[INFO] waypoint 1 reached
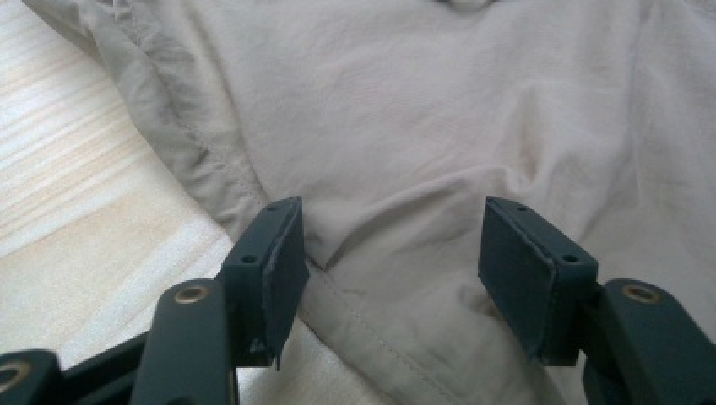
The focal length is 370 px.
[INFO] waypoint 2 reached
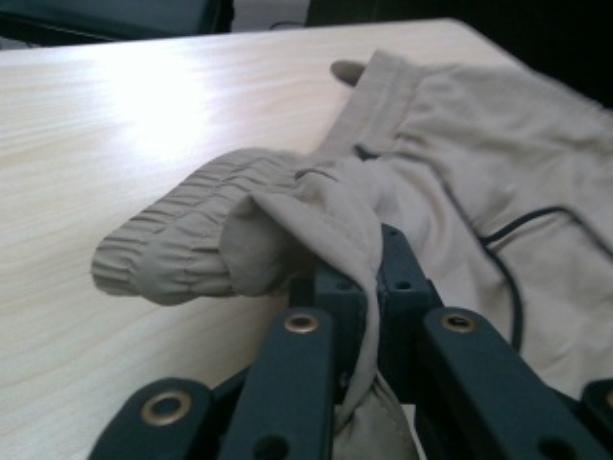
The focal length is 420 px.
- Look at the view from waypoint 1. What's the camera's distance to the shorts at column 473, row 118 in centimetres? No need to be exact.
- Close to 13cm.
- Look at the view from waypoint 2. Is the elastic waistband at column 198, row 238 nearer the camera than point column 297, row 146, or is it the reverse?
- The elastic waistband at column 198, row 238 is nearer.
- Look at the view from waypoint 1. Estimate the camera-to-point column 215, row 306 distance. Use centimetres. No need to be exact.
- Around 6cm.
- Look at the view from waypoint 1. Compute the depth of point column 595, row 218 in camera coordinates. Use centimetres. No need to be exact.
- It's roughly 11cm from the lens.
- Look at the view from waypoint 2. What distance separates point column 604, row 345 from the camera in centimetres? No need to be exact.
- It's roughly 20cm from the lens.
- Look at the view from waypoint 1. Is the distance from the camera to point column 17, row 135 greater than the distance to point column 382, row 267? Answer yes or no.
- yes
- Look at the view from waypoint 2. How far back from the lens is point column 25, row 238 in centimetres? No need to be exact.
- It's about 21cm away.
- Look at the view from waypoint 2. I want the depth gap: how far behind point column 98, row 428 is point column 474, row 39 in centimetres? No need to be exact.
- 34cm.
